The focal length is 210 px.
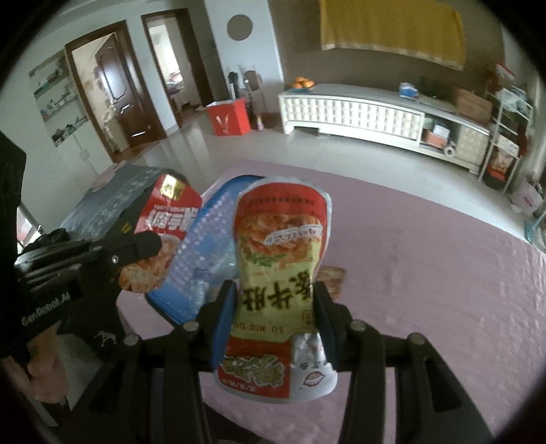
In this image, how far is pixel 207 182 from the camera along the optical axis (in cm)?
143.4

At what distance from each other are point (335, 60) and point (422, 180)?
3.909 feet

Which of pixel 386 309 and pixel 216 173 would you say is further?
pixel 216 173

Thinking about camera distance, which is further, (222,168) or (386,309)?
(222,168)

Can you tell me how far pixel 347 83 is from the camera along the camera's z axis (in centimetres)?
136.3

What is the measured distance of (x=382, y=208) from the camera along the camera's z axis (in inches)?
16.61

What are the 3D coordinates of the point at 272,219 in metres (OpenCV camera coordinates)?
(-0.001, -0.007, 0.114)

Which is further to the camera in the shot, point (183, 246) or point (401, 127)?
point (401, 127)

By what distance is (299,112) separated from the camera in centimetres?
148.4

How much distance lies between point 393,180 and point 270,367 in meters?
1.34

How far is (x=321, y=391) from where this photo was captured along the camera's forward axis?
0.08 metres

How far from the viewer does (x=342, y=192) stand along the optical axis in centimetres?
47.2

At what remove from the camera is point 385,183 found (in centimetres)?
111.1

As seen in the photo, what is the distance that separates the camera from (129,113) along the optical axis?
85.35 inches

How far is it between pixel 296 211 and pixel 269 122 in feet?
6.74

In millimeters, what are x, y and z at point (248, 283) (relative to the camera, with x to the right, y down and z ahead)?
(-13, 26, 105)

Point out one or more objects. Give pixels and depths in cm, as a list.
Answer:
- tall red-and-yellow snack bag (280, 259): 10.6 cm
- small yellow snack pack (332, 275): 34.3 cm

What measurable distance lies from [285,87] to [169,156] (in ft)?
4.51
